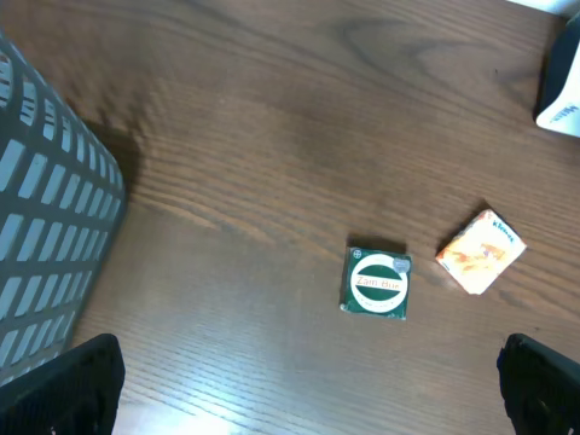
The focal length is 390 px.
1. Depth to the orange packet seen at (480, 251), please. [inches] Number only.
15.1
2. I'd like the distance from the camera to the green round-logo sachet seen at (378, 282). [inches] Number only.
15.0
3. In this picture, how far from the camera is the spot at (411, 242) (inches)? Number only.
16.3
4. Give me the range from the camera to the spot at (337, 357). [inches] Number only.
15.5
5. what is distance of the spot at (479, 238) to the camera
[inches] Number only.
15.3
